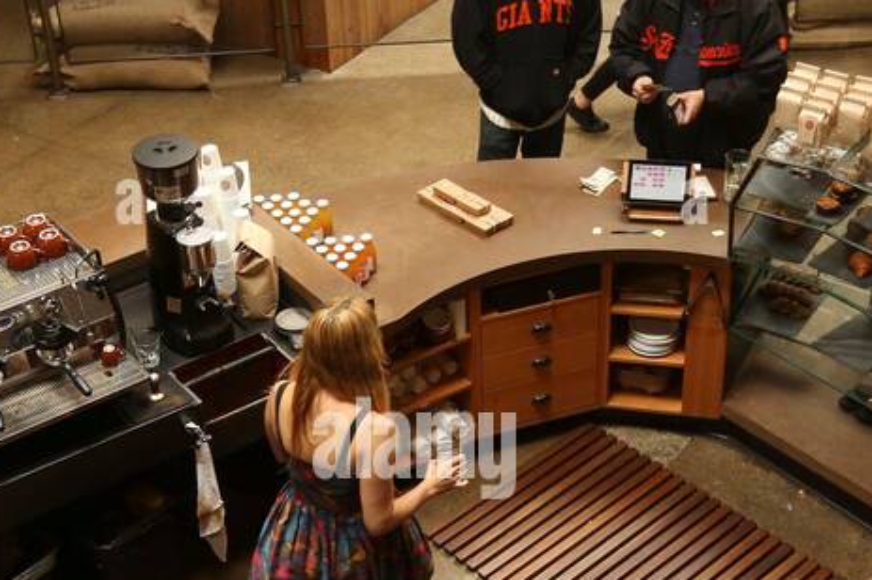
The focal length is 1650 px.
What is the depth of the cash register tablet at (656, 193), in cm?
672.7
